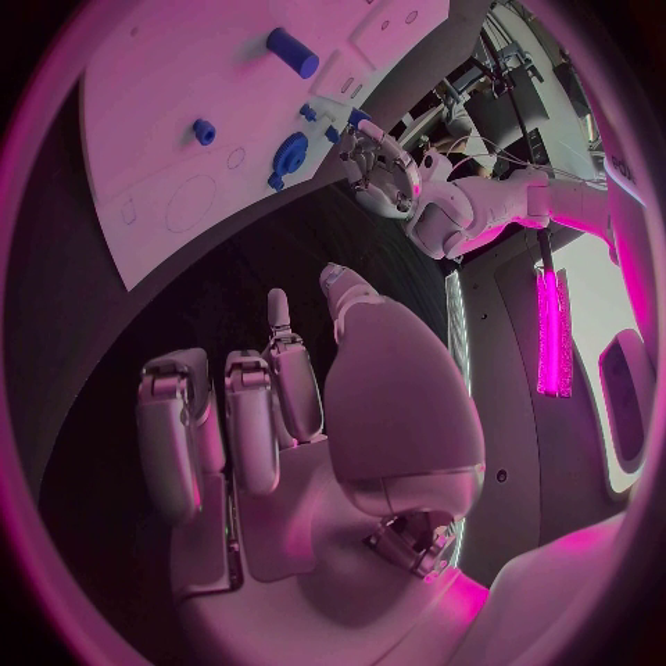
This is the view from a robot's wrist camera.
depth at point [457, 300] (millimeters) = 2013
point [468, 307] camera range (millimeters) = 1860
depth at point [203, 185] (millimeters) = 147
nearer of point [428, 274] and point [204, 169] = point [204, 169]
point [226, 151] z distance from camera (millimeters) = 140
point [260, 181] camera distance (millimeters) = 233
